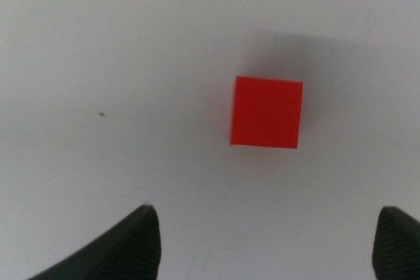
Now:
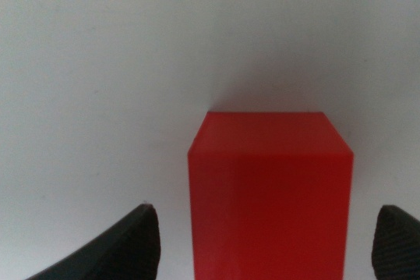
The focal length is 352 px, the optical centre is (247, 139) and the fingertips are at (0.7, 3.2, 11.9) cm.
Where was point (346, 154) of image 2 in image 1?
[299, 82]
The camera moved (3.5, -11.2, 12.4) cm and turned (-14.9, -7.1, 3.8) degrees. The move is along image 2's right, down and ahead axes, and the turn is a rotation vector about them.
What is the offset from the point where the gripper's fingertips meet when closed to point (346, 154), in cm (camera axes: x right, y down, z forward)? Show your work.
Match in image 1: (299, 82)
Lens distortion: small
Corrected for the turn = (299, 82) rotated by (14.9, 7.1, -3.8) degrees = (344, -27)
Shift in y = -27 - 154 = -181 px
Pixels from centre = -27 - 139 = -166 px
Depth = (focal length · move down - pixels from centre · move ahead) / shift = (352 · (-11.2) - (-166) · 12.4) / (-181) = (-3942.4 - (-2058.4)) / (-181) = -1884 / (-181) = 10.4 cm
Right of the camera = (x - centre x) · depth / focal length = (346 - 247) · 10.4 / 352 = 2.9 cm
Down from the camera = (y - centre y) · depth / focal length = (154 - 139) · 10.4 / 352 = 0.4 cm
From the fingertips = (right, down, depth) - fingertips = (2.9, 0.4, 10.4) - (0.7, 3.2, 11.9) = (2.2, -2.8, -1.5) cm
Between the fingers? no
